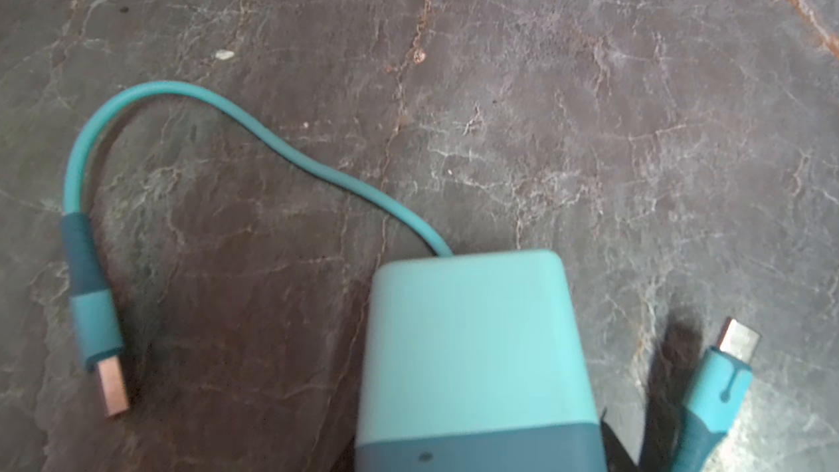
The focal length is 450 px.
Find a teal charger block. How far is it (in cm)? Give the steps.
Pixel: (480, 459)
Edges: (360, 409), (591, 388)
Apparent span = sqrt((591 - 360)^2 + (409 - 388)^2) = 232 px
Actual span: about 3.9 cm
Depth = focal length * actual span / apparent span = 450 * 3.9 / 232 = 7.6 cm
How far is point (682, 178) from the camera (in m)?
0.13
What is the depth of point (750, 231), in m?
0.12
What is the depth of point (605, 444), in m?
0.08
